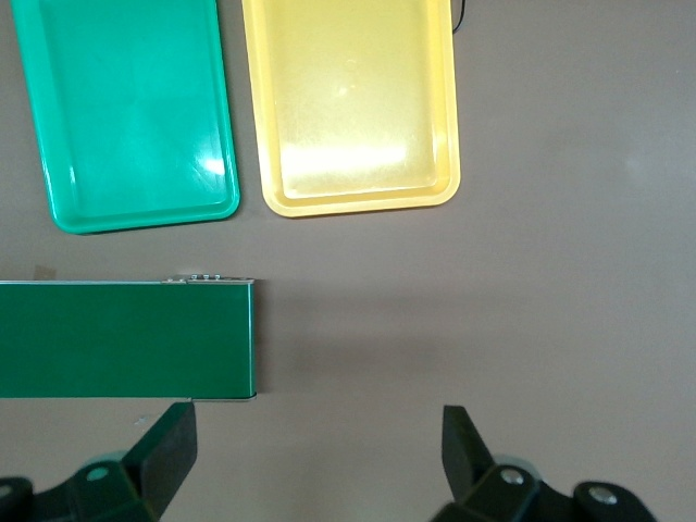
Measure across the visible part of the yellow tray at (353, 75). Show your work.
Actual span ≈ 26.4 cm
Opposite edges: (254, 109), (455, 97)
Apparent span = sqrt((455 - 254)^2 + (109 - 97)^2) = 201 px
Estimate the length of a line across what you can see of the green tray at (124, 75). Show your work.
Actual span ≈ 25.1 cm
Opposite edges: (34, 119), (226, 95)
Apparent span = sqrt((226 - 34)^2 + (119 - 95)^2) = 193 px
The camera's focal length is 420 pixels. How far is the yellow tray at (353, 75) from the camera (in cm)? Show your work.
Depth = focal length * actual span / apparent span = 420 * 26.4 / 201 = 55.2 cm
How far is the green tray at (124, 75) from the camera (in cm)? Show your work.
Depth = focal length * actual span / apparent span = 420 * 25.1 / 193 = 54.6 cm
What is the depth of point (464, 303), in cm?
60.8
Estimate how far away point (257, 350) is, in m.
0.61
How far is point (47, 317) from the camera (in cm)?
52.6
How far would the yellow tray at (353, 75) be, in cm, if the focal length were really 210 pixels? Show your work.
Depth = focal length * actual span / apparent span = 210 * 26.4 / 201 = 27.6 cm
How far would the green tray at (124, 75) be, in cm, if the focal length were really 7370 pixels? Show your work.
Depth = focal length * actual span / apparent span = 7370 * 25.1 / 193 = 958.5 cm
